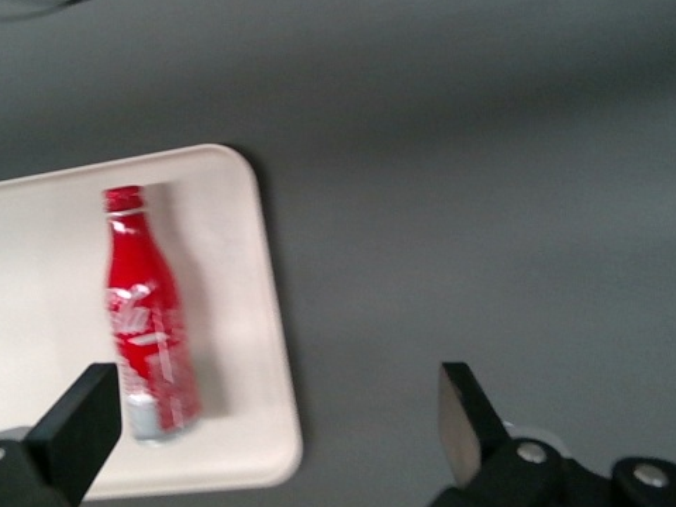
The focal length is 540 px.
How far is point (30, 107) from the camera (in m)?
0.45
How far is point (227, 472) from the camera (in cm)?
43.5
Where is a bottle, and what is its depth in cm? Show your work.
Position in the image: (158, 386)
Endpoints: (120, 188), (169, 438)
Size in pixels = √((169 − 120)² + (438 − 188)²) = 255 px
Physical size ≈ 18.9 cm
Distance from the camera = focal length × physical size ÷ size in pixels = 540 × 18.9 ÷ 255 = 40.0 cm
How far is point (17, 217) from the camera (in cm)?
45.2
